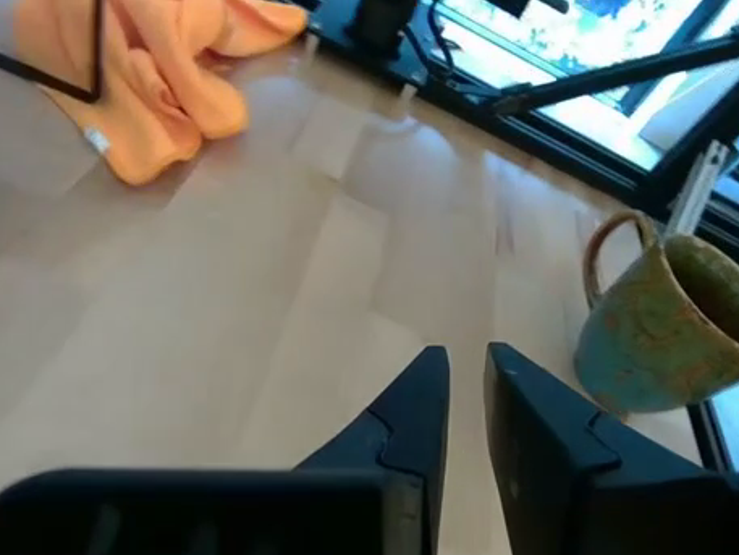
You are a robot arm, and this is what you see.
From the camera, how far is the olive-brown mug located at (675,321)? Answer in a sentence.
The olive-brown mug located at (675,321) appears at a camera distance of 0.292 m.
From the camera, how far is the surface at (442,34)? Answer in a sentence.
The surface at (442,34) appears at a camera distance of 0.594 m.
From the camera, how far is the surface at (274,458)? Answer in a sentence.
The surface at (274,458) appears at a camera distance of 0.261 m.
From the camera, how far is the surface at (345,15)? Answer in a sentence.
The surface at (345,15) appears at a camera distance of 0.552 m.
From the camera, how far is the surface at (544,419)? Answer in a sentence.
The surface at (544,419) appears at a camera distance of 0.070 m.
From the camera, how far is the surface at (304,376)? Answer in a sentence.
The surface at (304,376) appears at a camera distance of 0.297 m.
